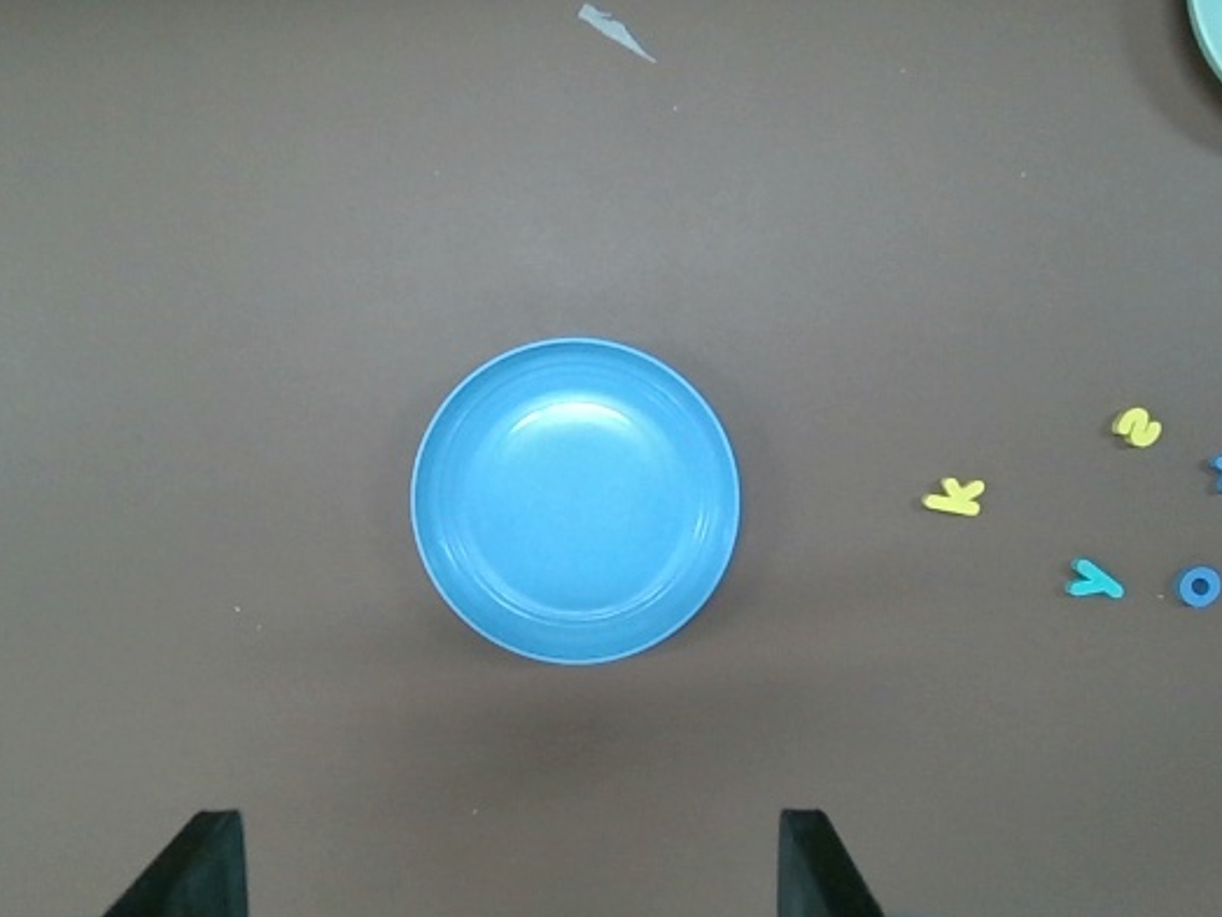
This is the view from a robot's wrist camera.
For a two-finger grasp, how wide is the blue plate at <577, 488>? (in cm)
19.6
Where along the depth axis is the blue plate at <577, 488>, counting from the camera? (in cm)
55.9
